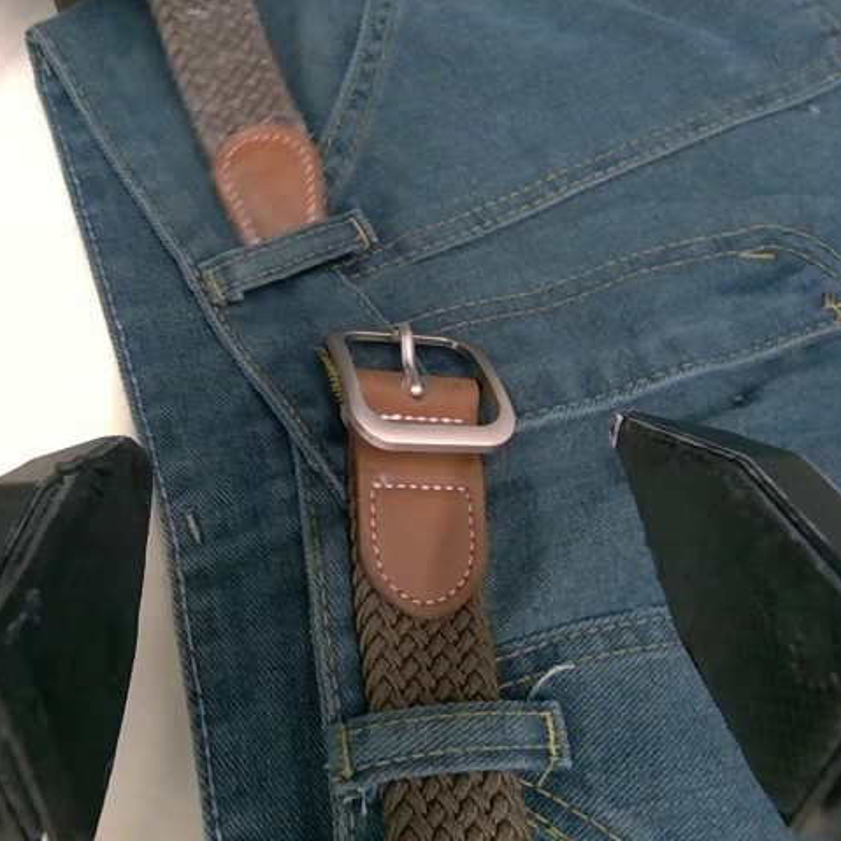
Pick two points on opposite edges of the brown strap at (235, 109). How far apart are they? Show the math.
Physical size: about 3.0 cm
Edge pixels: (193, 125), (286, 90)
Size in pixels = sqrt((286 - 193)^2 + (125 - 90)^2) = 99 px
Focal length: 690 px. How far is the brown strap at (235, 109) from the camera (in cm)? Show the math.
Distance from the camera = focal length * physical size / size in pixels = 690 * 3.0 / 99 = 20.9 cm
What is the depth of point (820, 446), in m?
0.18
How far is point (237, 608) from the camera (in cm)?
15.1
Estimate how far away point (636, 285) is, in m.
0.20
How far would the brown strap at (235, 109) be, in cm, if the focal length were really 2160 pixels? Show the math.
Distance from the camera = focal length * physical size / size in pixels = 2160 * 3.0 / 99 = 65.5 cm
